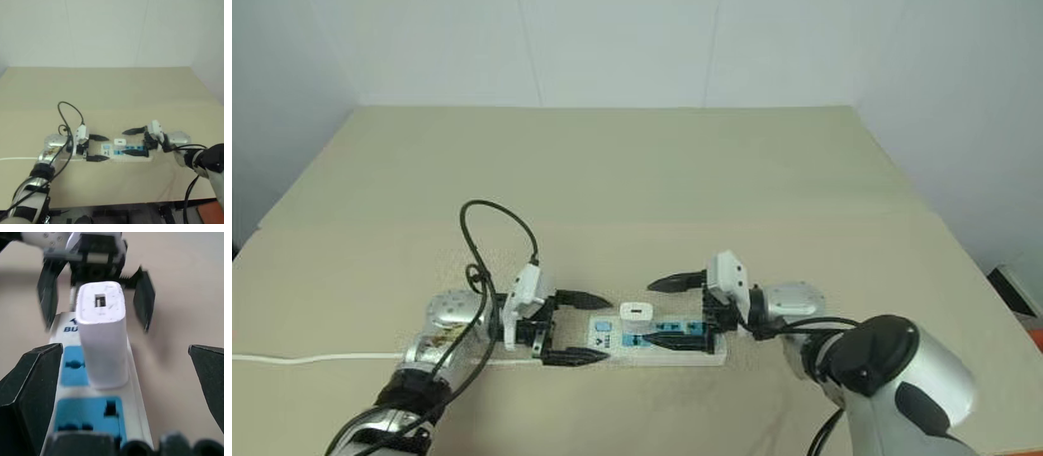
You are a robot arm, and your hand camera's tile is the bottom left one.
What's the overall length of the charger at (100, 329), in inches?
2.4
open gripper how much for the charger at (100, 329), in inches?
0.9
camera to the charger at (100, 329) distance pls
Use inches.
3.9
